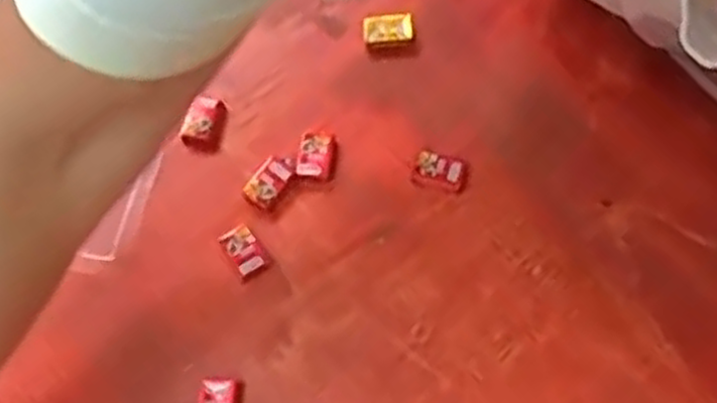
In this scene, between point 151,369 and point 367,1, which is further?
point 367,1

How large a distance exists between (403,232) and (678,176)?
142 millimetres

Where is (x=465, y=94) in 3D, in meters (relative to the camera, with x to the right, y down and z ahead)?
(0.057, -0.057, 0.423)

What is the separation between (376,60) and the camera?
0.433 meters

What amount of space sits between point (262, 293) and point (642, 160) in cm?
20.4

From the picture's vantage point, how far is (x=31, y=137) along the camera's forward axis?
278mm

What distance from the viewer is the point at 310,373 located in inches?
14.66

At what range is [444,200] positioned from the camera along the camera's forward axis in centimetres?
40.4

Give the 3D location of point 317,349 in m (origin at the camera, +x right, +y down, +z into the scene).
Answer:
(-0.020, 0.070, 0.376)

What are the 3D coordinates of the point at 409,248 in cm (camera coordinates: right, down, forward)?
(2.5, 2.3, 39.4)

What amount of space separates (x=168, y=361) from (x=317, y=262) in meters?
0.084

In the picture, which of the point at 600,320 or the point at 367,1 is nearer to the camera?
the point at 600,320

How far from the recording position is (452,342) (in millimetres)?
375

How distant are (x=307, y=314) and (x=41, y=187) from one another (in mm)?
144

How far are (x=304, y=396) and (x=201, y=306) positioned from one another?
0.067m

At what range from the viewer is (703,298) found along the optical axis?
1.242 feet

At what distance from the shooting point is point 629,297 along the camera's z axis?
0.379 metres

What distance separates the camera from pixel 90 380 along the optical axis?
14.85 inches

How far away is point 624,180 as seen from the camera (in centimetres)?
40.1

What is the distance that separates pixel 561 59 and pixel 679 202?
0.320 feet

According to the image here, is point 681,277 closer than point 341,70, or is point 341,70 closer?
point 681,277
